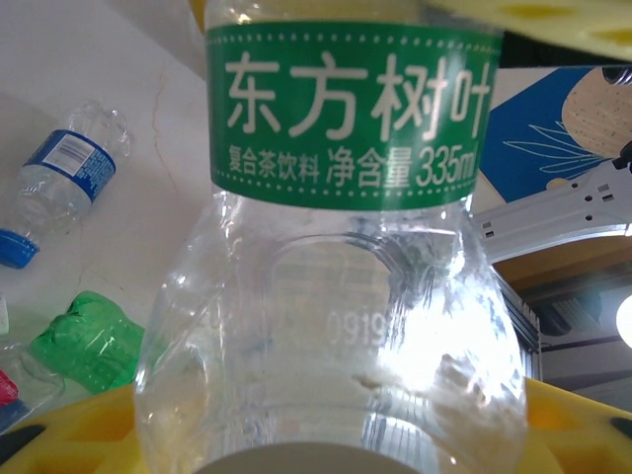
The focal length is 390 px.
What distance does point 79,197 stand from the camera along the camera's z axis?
31.1cm

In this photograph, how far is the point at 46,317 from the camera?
1.011ft

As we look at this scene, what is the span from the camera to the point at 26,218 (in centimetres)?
28.5

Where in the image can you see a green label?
[341,133]

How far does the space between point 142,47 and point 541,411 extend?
0.542 m

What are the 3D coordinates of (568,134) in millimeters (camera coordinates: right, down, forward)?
(376, -152, 575)

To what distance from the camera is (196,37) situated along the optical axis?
21.17 inches

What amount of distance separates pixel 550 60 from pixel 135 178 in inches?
15.49

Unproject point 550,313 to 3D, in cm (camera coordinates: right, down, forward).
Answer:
(91.0, 30.0, 149.7)

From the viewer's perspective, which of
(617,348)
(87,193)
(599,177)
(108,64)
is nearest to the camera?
(87,193)

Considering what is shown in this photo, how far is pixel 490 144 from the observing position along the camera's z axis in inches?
25.74

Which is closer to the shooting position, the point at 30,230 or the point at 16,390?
the point at 16,390

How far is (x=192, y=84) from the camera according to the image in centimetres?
50.0

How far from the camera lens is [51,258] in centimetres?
32.5

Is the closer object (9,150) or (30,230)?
(30,230)

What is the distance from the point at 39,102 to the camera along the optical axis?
0.367 meters

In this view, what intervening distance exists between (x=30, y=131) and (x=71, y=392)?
23.8cm

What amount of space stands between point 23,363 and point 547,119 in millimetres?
684
